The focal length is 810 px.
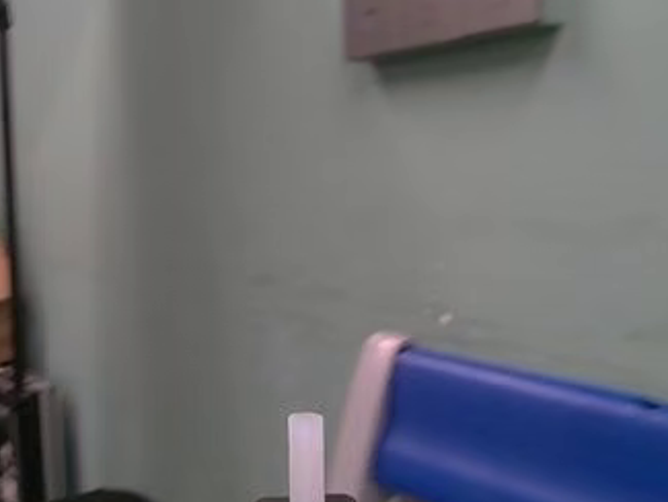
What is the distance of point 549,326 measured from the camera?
31.65 inches

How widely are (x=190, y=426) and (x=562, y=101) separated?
34.28 inches

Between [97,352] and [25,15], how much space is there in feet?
2.652

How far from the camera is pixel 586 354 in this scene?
0.778 metres

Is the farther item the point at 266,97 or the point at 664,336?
the point at 266,97

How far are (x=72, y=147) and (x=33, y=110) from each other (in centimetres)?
24.8

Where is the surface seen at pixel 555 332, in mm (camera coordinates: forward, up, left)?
(801, -77, -211)

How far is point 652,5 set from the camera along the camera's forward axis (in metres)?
0.702

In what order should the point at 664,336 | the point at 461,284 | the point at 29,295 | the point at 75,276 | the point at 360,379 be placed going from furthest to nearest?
the point at 29,295 > the point at 75,276 > the point at 461,284 > the point at 664,336 > the point at 360,379

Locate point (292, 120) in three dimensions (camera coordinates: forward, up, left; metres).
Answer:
(1.083, 0.175, 0.056)

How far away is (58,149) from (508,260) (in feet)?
3.911

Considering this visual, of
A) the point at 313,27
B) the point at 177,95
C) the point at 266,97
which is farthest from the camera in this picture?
the point at 177,95

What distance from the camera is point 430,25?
0.834m

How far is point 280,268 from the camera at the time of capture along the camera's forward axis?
3.709ft

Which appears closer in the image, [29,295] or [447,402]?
[447,402]

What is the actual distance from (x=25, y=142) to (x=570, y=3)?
1.463 meters

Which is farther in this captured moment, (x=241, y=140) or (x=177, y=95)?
(x=177, y=95)

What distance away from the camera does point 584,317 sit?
77.4 centimetres

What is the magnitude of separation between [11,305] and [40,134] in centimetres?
63.9

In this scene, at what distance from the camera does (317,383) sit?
1.087m

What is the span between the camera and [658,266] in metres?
0.717

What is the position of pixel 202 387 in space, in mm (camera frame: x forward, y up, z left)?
(1322, -224, 217)

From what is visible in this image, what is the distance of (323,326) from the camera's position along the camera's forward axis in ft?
3.506
